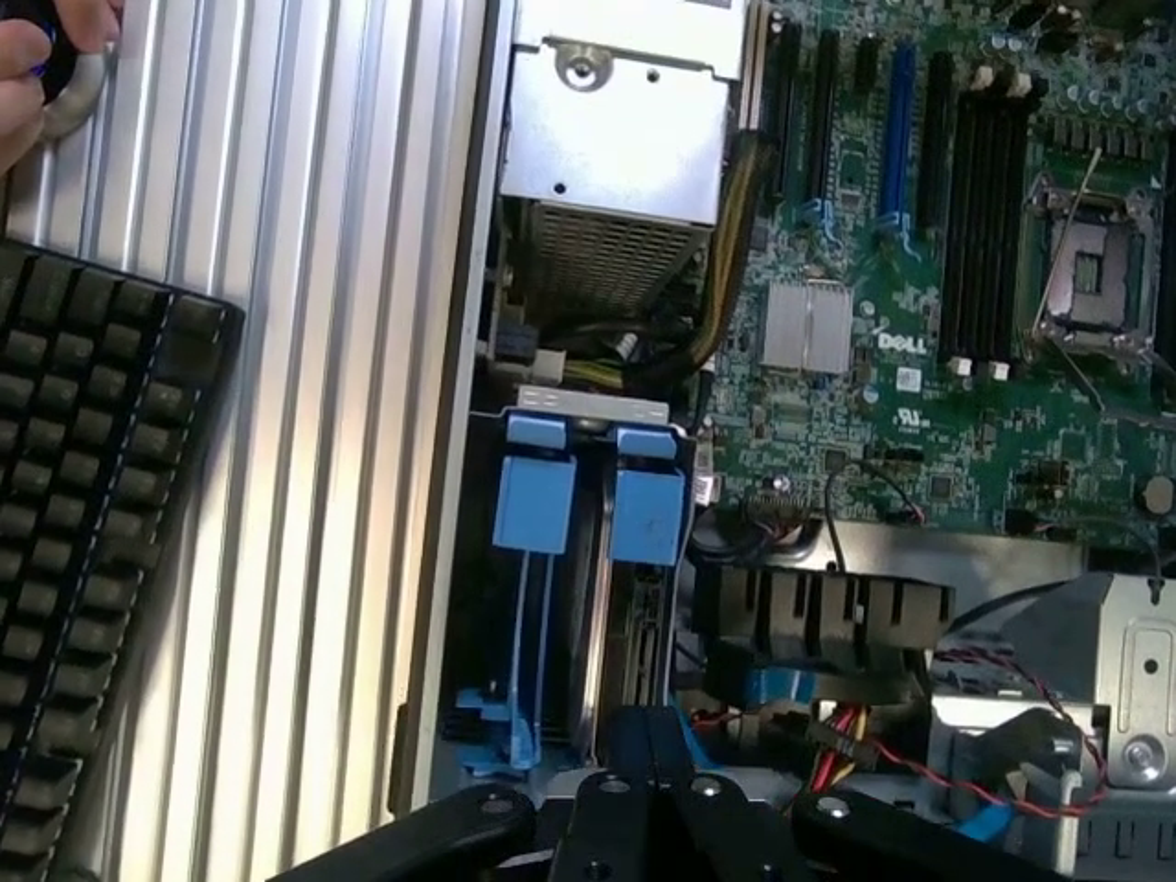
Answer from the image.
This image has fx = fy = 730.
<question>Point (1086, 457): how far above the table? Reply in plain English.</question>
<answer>Its height is 35 mm.</answer>
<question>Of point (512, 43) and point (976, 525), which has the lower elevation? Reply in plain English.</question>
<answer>Point (976, 525) is lower.</answer>
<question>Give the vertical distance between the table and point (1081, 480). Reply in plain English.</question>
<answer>Its height is 36 mm.</answer>
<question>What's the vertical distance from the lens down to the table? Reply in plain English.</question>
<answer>The camera is at 370 mm.</answer>
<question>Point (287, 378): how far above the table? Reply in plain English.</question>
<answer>Its height is 0 mm.</answer>
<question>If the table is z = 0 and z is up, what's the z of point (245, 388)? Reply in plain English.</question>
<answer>It's 0 mm up.</answer>
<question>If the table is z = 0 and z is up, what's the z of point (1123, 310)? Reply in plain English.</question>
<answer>It's 37 mm up.</answer>
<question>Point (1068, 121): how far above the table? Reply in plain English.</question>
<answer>It's 35 mm up.</answer>
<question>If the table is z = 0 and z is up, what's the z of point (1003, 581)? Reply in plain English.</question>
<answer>Its height is 20 mm.</answer>
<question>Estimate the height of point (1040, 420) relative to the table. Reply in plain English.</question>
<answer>Its height is 35 mm.</answer>
